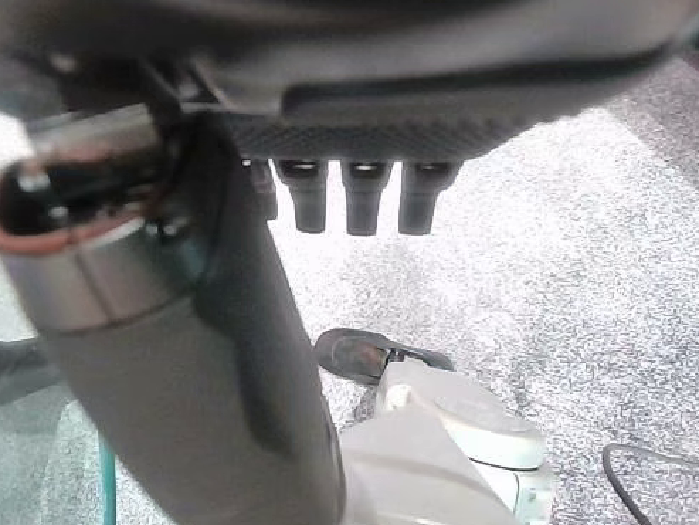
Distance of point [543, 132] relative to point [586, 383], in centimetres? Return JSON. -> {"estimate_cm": 33.8}
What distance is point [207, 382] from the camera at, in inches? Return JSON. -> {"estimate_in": 2.4}
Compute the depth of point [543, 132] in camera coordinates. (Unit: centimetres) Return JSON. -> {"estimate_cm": 60.8}
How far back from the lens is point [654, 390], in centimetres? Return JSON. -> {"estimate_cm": 55.9}
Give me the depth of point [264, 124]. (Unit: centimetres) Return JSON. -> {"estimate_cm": 6.3}
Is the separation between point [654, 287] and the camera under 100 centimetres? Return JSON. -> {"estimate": true}
